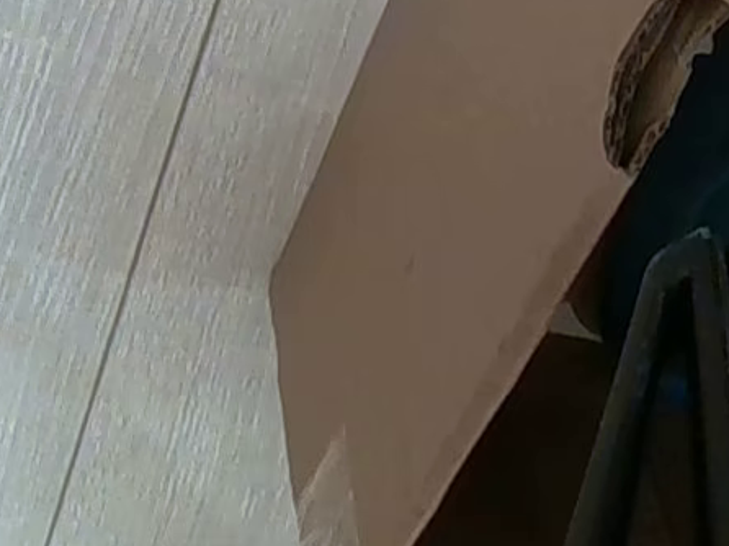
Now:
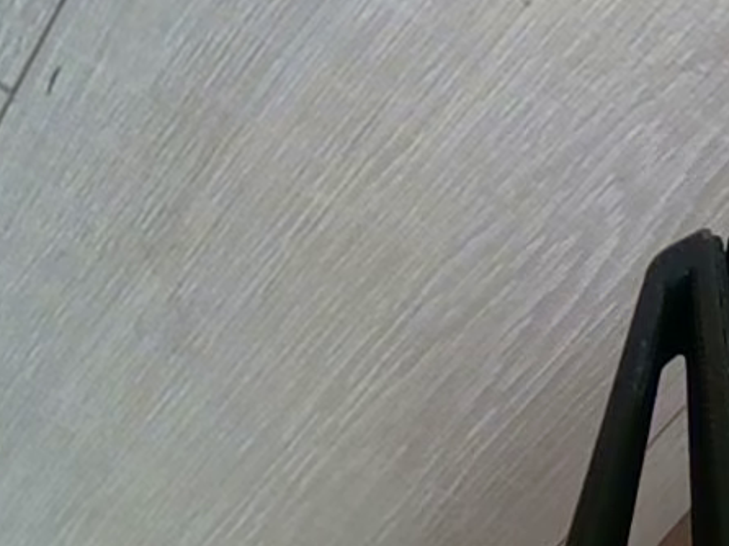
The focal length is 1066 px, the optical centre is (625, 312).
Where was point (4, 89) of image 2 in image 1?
out of view
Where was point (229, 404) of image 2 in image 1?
out of view
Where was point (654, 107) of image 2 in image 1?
out of view
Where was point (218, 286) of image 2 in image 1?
out of view
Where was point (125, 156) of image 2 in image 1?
out of view
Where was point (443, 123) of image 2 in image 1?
out of view
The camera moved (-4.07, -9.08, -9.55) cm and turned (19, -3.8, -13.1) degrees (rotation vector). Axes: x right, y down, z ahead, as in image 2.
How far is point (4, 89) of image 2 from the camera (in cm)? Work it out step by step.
Match in image 1: out of view, so can't triangulate
Estimated depth ≈ 27.6 cm
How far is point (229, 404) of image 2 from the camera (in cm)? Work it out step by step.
Match in image 1: out of view, so can't triangulate
Estimated depth ≈ 32.1 cm
